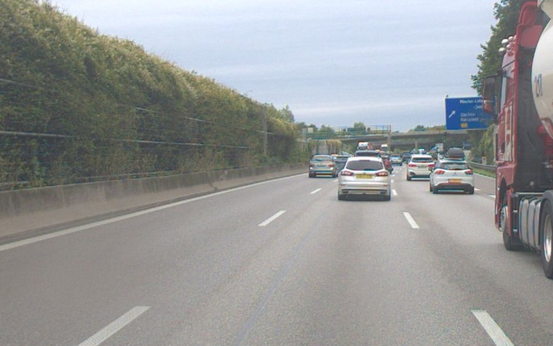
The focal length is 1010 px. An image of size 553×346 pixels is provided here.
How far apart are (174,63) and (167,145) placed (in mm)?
4401

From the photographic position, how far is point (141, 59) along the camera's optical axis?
1238 inches

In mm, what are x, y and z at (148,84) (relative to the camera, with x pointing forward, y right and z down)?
(32336, -4033, -2673)

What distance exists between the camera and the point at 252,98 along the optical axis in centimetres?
6175

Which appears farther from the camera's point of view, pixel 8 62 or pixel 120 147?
pixel 120 147

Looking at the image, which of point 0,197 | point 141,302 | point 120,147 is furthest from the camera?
point 120,147

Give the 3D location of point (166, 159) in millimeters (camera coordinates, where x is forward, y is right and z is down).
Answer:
(36704, -3914, -477)

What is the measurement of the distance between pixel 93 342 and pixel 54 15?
54.4ft

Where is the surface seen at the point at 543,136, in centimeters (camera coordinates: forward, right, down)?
(1502, 406, -53)

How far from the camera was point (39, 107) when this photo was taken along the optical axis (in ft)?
75.1

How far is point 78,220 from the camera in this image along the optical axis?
74.8 feet

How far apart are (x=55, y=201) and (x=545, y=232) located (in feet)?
39.0

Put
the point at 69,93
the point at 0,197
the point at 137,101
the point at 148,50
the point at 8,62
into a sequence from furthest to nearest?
the point at 148,50 > the point at 137,101 > the point at 69,93 > the point at 8,62 > the point at 0,197

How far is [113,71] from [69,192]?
5977 mm

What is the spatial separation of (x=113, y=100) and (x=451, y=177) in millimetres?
16312

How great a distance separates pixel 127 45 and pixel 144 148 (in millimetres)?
3828

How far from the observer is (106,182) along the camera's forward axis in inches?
1024

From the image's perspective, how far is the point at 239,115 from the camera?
5290 centimetres

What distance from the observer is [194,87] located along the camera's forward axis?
41161 mm

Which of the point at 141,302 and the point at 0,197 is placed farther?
the point at 0,197

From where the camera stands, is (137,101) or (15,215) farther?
(137,101)

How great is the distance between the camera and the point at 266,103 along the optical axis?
70.1 meters

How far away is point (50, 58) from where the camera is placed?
2255 centimetres
